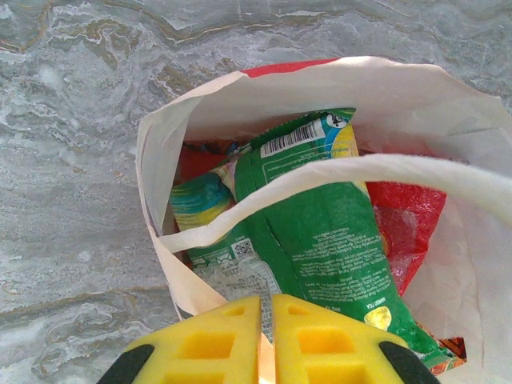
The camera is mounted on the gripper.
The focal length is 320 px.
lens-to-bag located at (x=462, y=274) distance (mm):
194
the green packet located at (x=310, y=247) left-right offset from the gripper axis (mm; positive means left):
-23
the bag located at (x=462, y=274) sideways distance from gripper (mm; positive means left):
-124
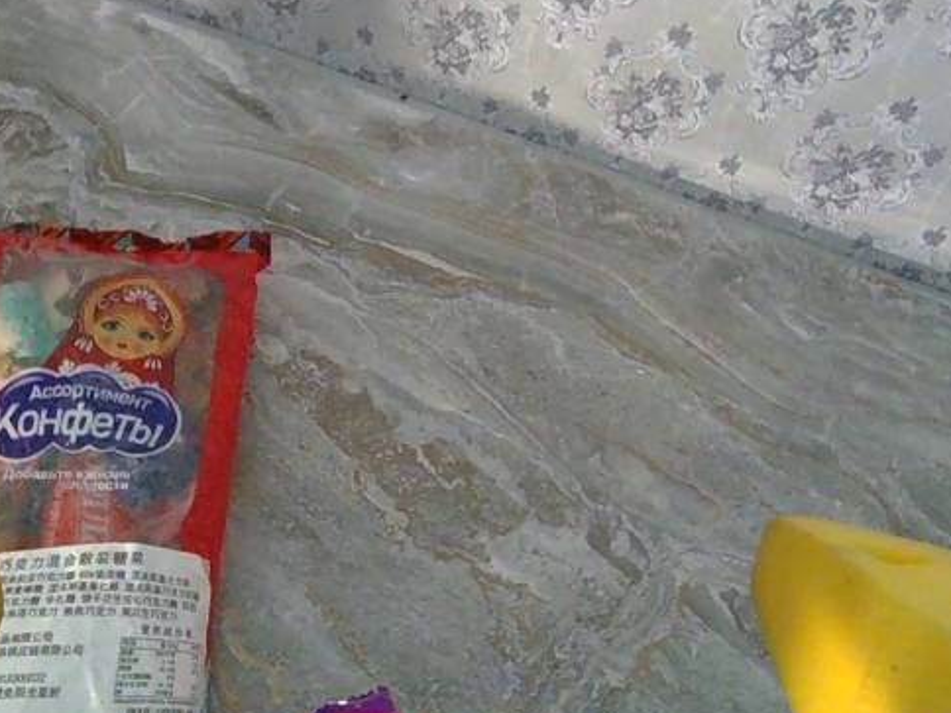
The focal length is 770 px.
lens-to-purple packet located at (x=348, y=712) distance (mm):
224
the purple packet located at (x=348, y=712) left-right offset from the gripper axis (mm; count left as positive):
+7
